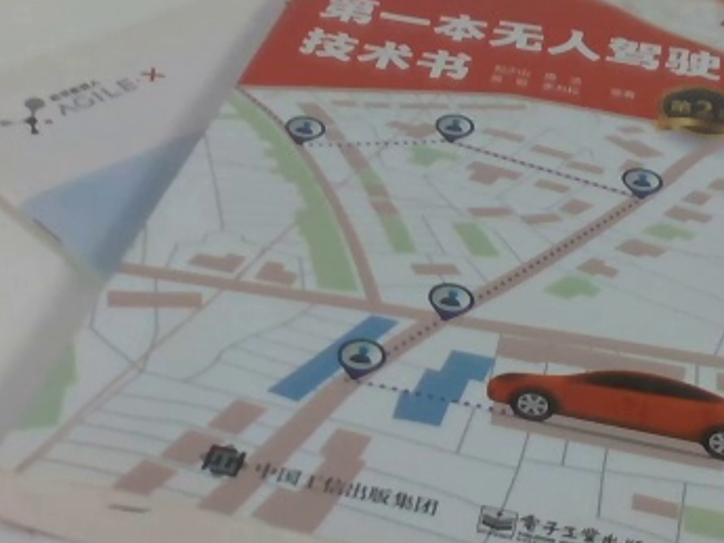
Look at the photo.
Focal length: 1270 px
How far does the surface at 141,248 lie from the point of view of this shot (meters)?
roughly 0.330 meters
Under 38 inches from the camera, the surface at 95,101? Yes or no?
yes
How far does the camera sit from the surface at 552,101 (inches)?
roughly 15.3 inches
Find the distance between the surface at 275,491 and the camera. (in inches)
roughly 10.2 inches
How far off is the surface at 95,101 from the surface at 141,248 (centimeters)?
roughly 9.1 centimeters
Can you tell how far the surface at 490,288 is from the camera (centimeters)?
roughly 31.6 centimeters
